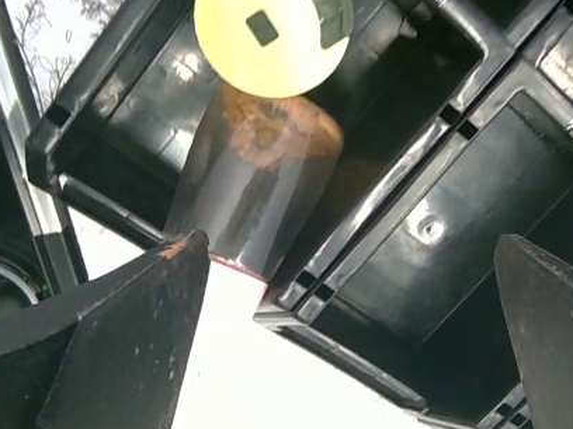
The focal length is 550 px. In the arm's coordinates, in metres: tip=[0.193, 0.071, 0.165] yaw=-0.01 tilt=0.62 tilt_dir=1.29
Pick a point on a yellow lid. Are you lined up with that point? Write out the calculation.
Yellow lid: at (274, 13)
Where the gripper would land if lowered straight down: (313, 167)
Error right in the image: about -0.017 m
Error up in the image: about 0.061 m
Image right, in the arm's axes = (cos(yaw), sin(yaw)) = (cos(-0.01), sin(-0.01)) = (1.000, -0.010)
Image up, in the arm's axes = (-sin(yaw), cos(yaw)) = (0.010, 1.000)
Move = error right * image right + error up * image up = -0.017 * (1.000, -0.010) + 0.061 * (0.010, 1.000) = (-0.016, 0.061) m
Target = tip + move = (0.193, 0.071) + (-0.016, 0.061) = (0.177, 0.132) m
Length of the move = sqrt((-0.016)^2 + 0.061^2) = 0.063 m
Lined up (within 0.02 m)? 0.063 >= 0.02, so no
